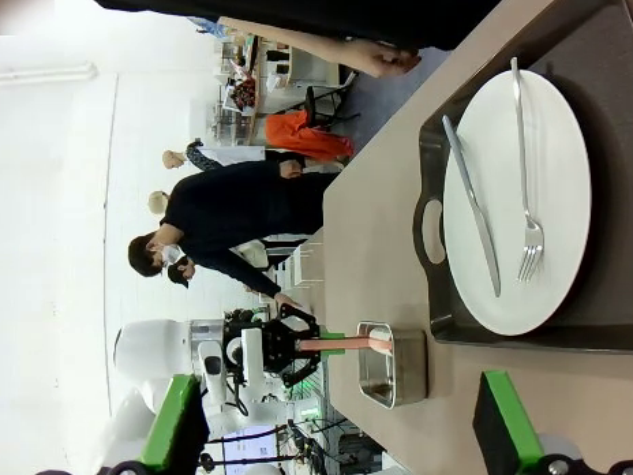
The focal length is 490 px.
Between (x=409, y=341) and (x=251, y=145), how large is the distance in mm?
4058

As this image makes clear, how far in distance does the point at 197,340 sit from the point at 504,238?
0.46 metres

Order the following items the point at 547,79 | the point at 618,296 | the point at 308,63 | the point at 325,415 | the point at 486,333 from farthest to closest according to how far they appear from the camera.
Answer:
the point at 308,63
the point at 325,415
the point at 486,333
the point at 547,79
the point at 618,296

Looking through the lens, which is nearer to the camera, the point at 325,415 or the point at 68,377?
the point at 325,415

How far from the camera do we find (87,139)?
160.66 inches

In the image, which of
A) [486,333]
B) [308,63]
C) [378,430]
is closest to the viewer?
[486,333]

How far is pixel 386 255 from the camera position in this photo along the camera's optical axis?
2.866ft

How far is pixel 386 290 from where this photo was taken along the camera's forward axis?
0.87 metres

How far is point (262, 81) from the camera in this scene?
12.259 feet

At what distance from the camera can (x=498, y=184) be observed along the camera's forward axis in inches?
19.08

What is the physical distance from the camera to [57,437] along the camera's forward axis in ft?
13.08

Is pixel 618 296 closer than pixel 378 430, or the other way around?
pixel 618 296

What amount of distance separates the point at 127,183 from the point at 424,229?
156.99 inches

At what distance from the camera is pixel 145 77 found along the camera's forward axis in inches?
167.02

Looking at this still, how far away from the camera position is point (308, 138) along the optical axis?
4018 mm

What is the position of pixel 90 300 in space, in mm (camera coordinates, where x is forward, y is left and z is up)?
(4112, 2035, -552)

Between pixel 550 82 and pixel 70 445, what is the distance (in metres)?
4.92

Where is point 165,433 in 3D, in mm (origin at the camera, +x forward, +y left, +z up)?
(119, 40, -51)

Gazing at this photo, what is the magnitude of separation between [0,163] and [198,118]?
191.1cm

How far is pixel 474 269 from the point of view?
52.9 centimetres

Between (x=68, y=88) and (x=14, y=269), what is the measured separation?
1701mm

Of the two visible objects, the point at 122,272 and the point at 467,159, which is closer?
the point at 467,159

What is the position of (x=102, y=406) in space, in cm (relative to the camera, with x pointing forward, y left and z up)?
(414.7, 201.4, -154.6)
